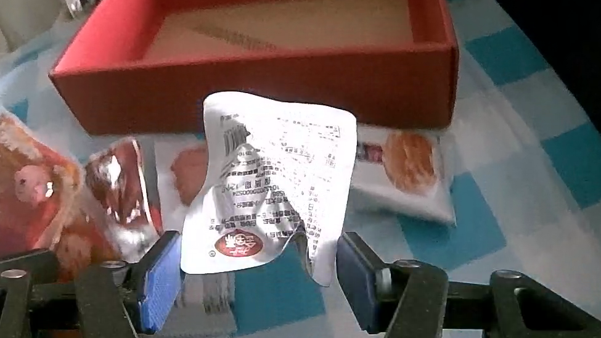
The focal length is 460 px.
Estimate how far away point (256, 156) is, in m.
0.15
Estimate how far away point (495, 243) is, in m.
0.23
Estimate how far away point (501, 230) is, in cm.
23.8
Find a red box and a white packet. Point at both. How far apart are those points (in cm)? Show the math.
Red box: at (404, 84), depth ≈ 25.0 cm
White packet: at (280, 161), depth ≈ 15.0 cm
Gap across the image ≈ 8.2 cm
Depth gap = 25.0 - 15.0 = 10.0 cm
Distance = √(gap across the image² + depth gap²) = √(8.2² + 10.0²) = 12.9 cm
